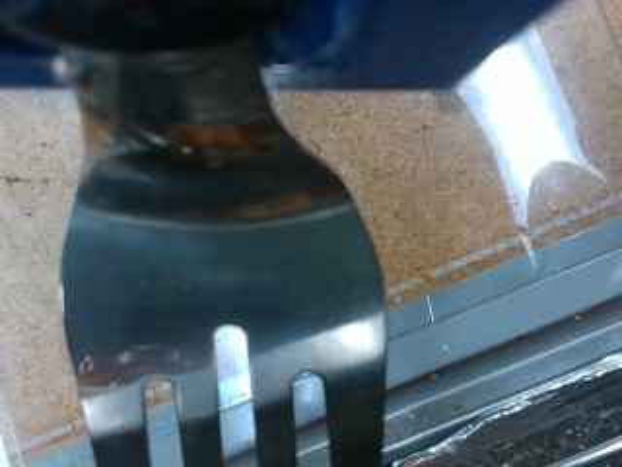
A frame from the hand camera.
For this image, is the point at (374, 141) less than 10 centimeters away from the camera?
No
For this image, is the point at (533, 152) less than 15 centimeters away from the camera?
No
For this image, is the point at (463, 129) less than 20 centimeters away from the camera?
No
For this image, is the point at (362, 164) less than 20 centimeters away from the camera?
No
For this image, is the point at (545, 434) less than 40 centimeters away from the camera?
Yes
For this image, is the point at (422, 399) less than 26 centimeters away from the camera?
Yes
